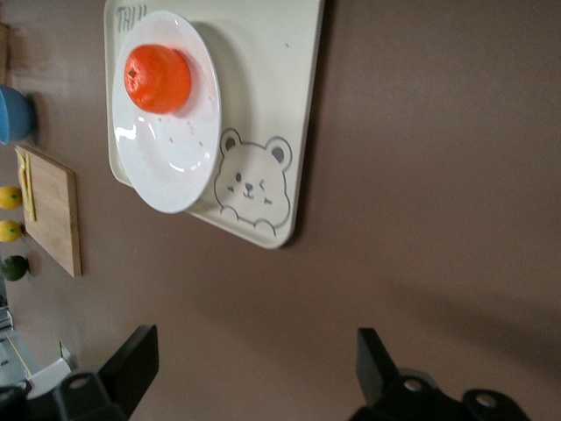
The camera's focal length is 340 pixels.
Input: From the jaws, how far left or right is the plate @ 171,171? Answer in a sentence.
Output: The lateral offset of the plate @ 171,171 from the gripper fingertips is 135 mm to the left.
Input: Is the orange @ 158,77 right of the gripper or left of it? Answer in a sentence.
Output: Aligning the TCP with the orange @ 158,77 requires a shift to the left.
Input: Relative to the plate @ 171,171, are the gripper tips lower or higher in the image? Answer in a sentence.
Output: The gripper tips are lower in the image.
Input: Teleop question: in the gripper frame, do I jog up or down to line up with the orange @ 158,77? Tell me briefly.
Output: Shift up.
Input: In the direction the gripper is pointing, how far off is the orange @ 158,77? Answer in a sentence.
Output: Along the gripper's pointing direction, the orange @ 158,77 lies ahead of the fingertips by 214 mm.
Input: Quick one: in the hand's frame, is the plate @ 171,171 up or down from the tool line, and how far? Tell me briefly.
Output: The gripper should go 80 mm up.
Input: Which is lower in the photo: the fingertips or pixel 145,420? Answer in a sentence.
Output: In the photo, pixel 145,420 appears lower than the fingertips.
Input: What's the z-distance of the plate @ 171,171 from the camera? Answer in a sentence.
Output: The distance between the lens and the plate @ 171,171 is 453 mm.
